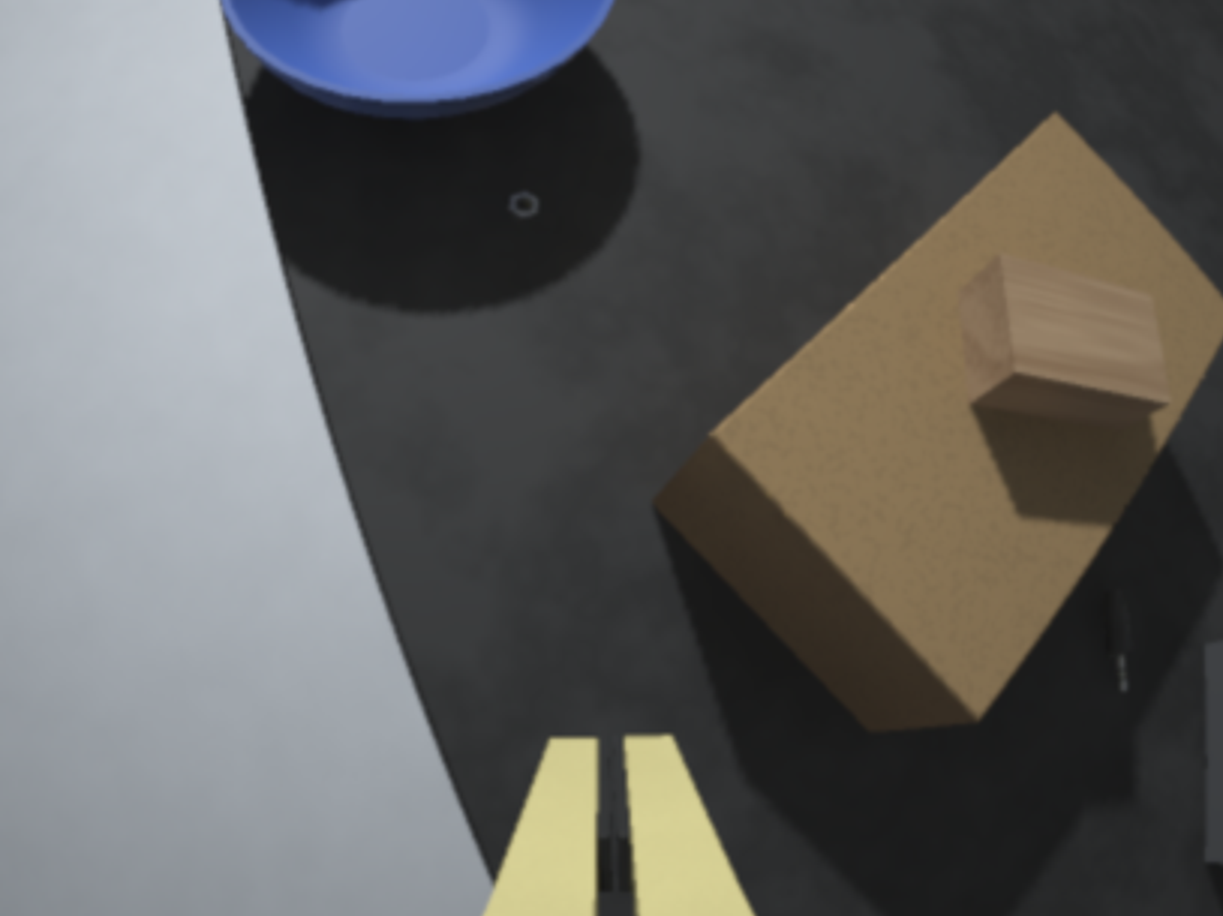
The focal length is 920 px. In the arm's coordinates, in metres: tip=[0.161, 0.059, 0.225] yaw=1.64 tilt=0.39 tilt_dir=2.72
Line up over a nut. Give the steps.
Nut: at (524, 199)
Spot straight below the gripper: (520, 753)
Offset right in the image ≈ 0.000 m
Offset up in the image ≈ 0.193 m
Image right, in the arm's axes = (cos(yaw), sin(yaw)) = (cos(1.64), sin(1.64)) = (-0.069, 0.998)
Image up, in the arm's axes = (-sin(yaw), cos(yaw)) = (-0.998, -0.069)
Move = offset right · image right + offset up · image up = 0.000 · (-0.069, 0.998) + 0.193 · (-0.998, -0.069) = (-0.193, -0.013) m
Target = tip + move = (0.161, 0.059) + (-0.193, -0.013) = (-0.032, 0.046) m
Length of the move = √((-0.193)² + (-0.013)²) = 0.193 m
Lined up before the move (within 0.02 m)? 0.193 ≥ 0.02, so no
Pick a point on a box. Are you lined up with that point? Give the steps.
Box: at (924, 482)
Spot straight below the gripper: (520, 753)
Offset right in the image ≈ 0.107 m
Offset up in the image ≈ 0.069 m
Image right, in the arm's axes = (cos(yaw), sin(yaw)) = (cos(1.64), sin(1.64)) = (-0.069, 0.998)
Image up, in the arm's axes = (-sin(yaw), cos(yaw)) = (-0.998, -0.069)
Move = offset right · image right + offset up · image up = 0.107 · (-0.069, 0.998) + 0.069 · (-0.998, -0.069) = (-0.076, 0.102) m
Target = tip + move = (0.161, 0.059) + (-0.076, 0.102) = (0.085, 0.161) m
Length of the move = √((-0.076)² + 0.102²) = 0.127 m
Lined up (within 0.02 m)? 0.127 ≥ 0.02, so no
